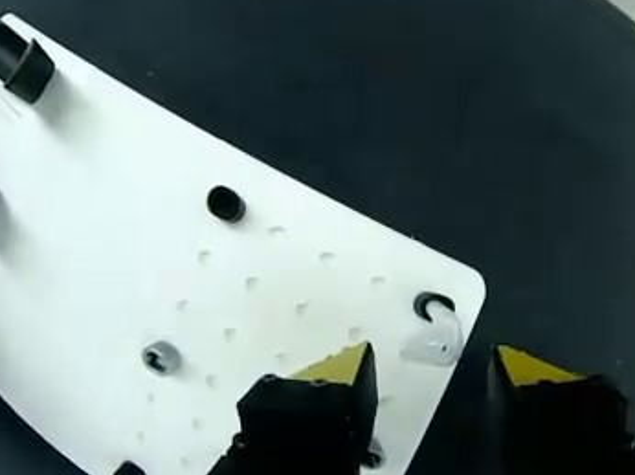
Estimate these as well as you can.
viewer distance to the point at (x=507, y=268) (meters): 0.145
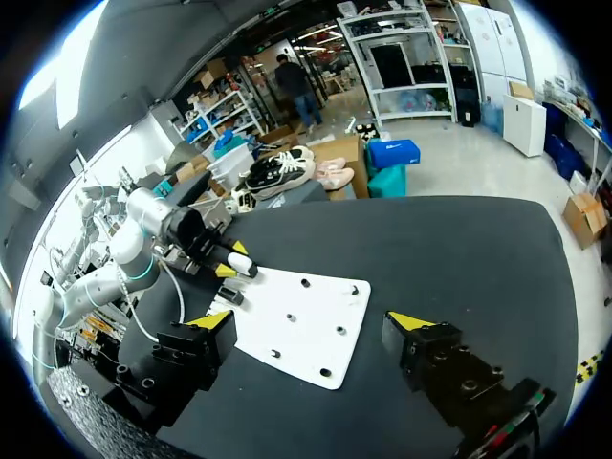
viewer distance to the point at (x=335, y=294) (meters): 0.288
